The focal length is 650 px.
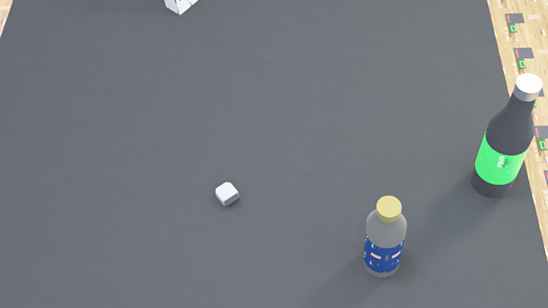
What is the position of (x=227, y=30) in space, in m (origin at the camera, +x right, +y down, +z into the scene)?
(-0.085, -0.228, 1.203)

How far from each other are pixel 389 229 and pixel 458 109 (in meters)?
0.341

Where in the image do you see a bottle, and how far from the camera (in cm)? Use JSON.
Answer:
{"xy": [506, 140], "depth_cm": 85.4}

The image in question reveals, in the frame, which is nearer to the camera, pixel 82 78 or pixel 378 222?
pixel 378 222

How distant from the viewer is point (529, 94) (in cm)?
79.0

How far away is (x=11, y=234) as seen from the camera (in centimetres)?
99.7

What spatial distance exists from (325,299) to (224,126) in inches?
13.36

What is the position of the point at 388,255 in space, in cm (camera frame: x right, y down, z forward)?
(14.9, 13.2, 85.4)

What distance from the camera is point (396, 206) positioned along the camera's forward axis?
0.797 meters

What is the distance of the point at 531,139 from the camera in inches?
33.79

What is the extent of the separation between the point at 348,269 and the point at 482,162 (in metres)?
0.243

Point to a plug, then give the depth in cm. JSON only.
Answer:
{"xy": [227, 194], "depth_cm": 99.0}

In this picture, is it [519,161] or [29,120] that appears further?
[29,120]

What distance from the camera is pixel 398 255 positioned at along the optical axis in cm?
87.3

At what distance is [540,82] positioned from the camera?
0.794 metres

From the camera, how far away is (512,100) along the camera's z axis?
81.7cm

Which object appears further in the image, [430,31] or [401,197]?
[430,31]

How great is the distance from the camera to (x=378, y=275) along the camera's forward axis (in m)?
0.912

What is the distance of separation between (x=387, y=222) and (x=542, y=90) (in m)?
1.529
